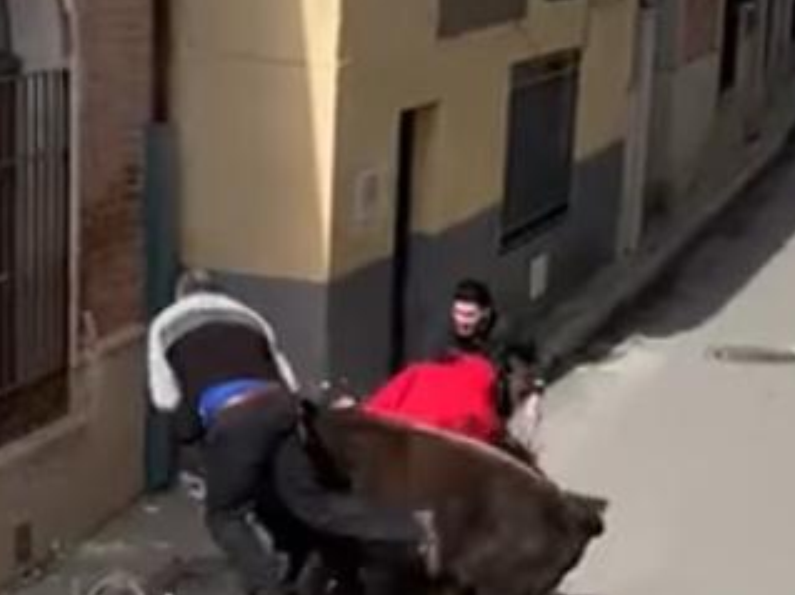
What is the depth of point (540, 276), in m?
16.641
